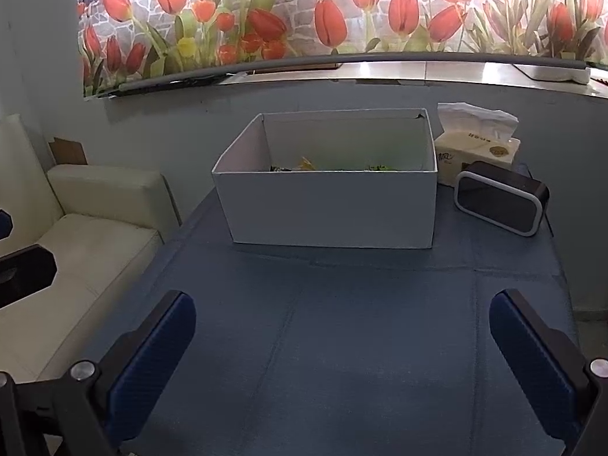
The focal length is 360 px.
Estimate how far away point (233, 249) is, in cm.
49.5
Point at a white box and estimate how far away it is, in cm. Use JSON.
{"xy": [343, 204], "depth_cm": 44.2}
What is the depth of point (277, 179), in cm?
43.4
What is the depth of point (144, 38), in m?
0.712
